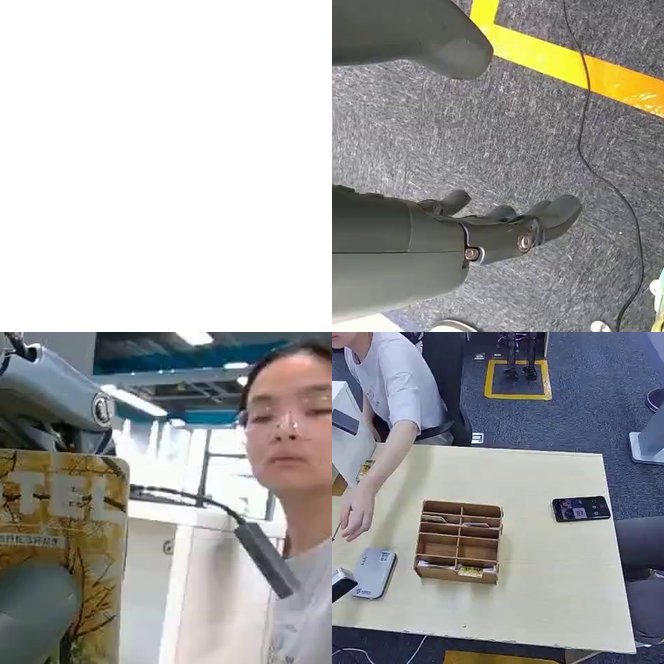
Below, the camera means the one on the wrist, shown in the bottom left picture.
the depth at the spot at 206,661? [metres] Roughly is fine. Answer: About 0.42 metres.
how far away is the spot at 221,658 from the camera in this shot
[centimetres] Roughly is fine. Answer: About 44 centimetres.
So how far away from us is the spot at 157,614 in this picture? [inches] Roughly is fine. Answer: About 25 inches.
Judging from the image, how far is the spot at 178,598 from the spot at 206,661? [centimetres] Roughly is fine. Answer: About 7 centimetres.
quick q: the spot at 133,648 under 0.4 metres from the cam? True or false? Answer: False.
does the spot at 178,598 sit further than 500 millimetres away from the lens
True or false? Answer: False.
